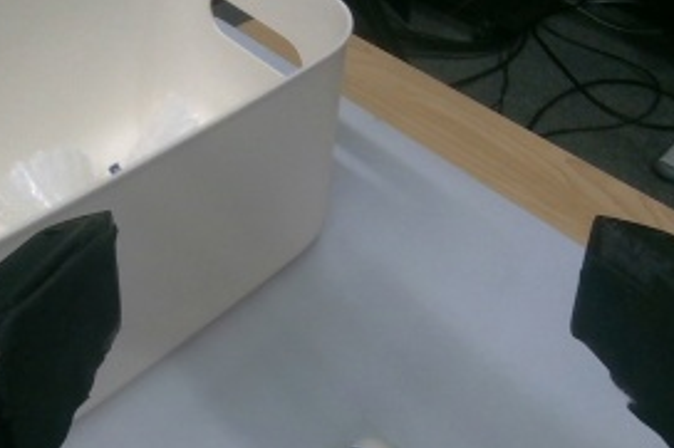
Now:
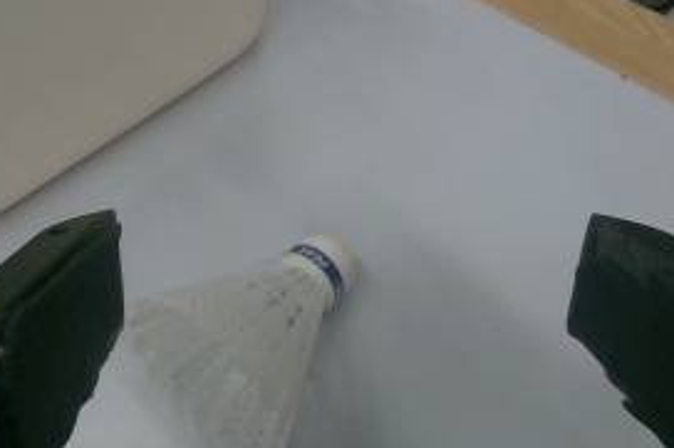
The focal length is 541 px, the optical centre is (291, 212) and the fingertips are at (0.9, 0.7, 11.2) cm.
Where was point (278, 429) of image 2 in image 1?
out of view
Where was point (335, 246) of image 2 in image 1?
out of view
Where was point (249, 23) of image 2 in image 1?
[312, 223]
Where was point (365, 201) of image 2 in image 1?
[408, 397]
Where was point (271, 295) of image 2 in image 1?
out of view
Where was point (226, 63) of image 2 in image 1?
[290, 264]
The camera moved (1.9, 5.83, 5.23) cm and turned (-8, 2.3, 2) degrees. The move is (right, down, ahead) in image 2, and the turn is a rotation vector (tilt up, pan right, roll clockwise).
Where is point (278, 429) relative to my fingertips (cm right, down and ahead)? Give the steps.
In image 1: out of view, so can't triangulate
Estimated depth ≈ 18.0 cm
Right of the camera = (x − centre x) × depth / focal length = (278 − 291) × 18.0 / 541 = -0.4 cm
Down from the camera = (y − centre y) × depth / focal length = (429 − 212) × 18.0 / 541 = 7.2 cm
Offset = (right, down, depth) − fingertips = (-0.4, 7.2, 18.0) − (0.9, 0.7, 11.2) = (-1.3, 6.5, 6.8) cm
Is that point where the fingertips would close? no
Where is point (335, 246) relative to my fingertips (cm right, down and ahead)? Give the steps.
In image 1: out of view, so can't triangulate
Estimated depth ≈ 19.9 cm
Right of the camera = (x − centre x) × depth / focal length = (335 − 291) × 19.9 / 541 = 1.6 cm
Down from the camera = (y − centre y) × depth / focal length = (246 − 212) × 19.9 / 541 = 1.3 cm
Offset = (right, down, depth) − fingertips = (1.6, 1.3, 19.9) − (0.9, 0.7, 11.2) = (0.7, 0.6, 8.7) cm
Is that point where the fingertips would close? no
